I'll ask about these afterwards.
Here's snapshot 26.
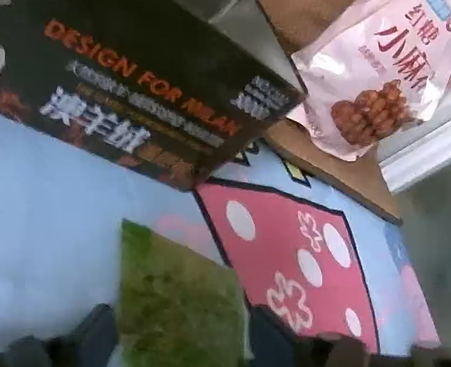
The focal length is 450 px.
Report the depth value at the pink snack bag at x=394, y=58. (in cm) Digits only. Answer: 36.6
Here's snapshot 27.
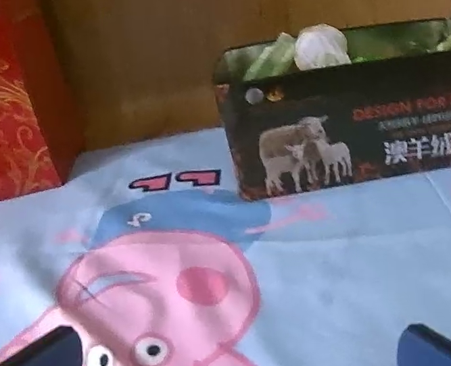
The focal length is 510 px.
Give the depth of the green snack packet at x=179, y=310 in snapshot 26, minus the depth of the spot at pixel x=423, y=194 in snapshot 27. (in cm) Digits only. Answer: -13.6
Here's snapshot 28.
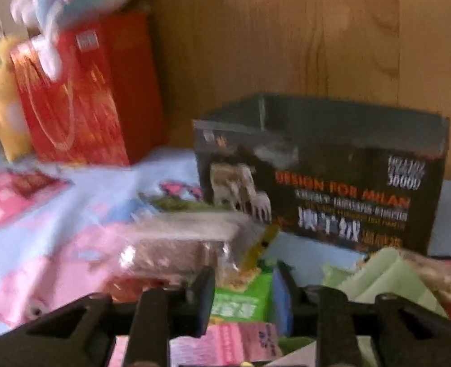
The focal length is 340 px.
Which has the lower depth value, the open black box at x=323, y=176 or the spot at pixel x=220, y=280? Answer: spot at pixel x=220, y=280
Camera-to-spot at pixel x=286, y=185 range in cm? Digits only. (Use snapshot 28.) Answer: 24.3
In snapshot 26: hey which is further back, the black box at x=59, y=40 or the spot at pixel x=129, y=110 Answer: spot at pixel x=129, y=110
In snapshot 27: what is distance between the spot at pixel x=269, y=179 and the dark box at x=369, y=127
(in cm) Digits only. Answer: 7.5
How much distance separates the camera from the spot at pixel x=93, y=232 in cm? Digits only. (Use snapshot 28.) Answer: 29.2
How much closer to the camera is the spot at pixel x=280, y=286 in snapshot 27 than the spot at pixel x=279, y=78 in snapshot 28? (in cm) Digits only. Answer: 14.1
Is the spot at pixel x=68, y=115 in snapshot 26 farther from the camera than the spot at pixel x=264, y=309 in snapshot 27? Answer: Nope
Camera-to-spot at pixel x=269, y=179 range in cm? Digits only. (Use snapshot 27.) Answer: 33.7
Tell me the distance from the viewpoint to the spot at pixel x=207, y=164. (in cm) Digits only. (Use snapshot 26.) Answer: 22.3
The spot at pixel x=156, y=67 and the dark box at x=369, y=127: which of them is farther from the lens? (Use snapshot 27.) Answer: spot at pixel x=156, y=67
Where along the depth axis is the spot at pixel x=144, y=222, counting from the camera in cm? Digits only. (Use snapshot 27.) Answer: 34.7
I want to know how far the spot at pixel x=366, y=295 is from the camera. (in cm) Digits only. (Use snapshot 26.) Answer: 35.8
